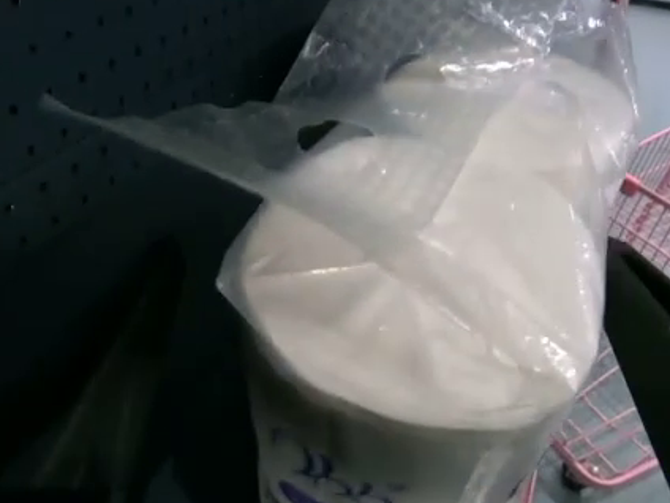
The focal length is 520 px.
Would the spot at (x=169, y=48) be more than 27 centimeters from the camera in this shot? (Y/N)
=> Y
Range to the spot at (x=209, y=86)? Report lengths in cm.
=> That's 42.6 centimeters.
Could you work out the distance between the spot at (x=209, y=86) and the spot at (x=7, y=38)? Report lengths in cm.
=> Roughly 16.8 centimeters.
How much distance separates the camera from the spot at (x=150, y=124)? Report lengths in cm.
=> 37.2 centimeters, roughly.
